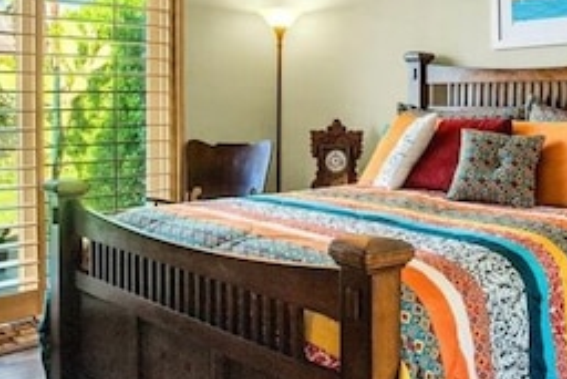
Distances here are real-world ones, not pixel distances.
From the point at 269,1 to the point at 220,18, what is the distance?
462 mm

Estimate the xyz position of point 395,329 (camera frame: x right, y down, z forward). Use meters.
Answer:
(0.25, 0.30, 1.54)

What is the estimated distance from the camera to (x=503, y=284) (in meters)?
1.85

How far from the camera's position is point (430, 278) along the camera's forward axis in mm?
1728

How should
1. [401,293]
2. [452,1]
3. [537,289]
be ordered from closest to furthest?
[401,293]
[537,289]
[452,1]

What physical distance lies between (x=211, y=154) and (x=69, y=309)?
1864mm

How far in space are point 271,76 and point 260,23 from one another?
39 centimetres

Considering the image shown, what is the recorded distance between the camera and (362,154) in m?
4.48

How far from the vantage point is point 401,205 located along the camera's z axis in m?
2.78

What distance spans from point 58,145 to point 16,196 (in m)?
0.36

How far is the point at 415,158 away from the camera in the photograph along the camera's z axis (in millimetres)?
3296

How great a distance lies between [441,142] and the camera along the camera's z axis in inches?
129

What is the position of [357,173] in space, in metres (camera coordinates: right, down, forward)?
(0.48, -0.10, 4.41)

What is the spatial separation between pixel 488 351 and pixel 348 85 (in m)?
3.13

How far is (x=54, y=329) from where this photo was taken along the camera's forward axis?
277 centimetres

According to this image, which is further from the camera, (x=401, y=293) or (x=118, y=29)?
(x=118, y=29)

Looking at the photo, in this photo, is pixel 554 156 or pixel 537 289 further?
pixel 554 156

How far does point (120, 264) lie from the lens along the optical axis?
244 cm

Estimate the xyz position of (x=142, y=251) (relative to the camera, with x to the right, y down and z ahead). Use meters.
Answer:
(-0.43, 0.19, 2.28)

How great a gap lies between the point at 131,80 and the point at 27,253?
3.83ft

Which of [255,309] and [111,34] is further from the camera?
[111,34]

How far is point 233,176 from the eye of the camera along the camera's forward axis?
171 inches

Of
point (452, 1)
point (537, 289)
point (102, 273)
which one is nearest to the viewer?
point (537, 289)
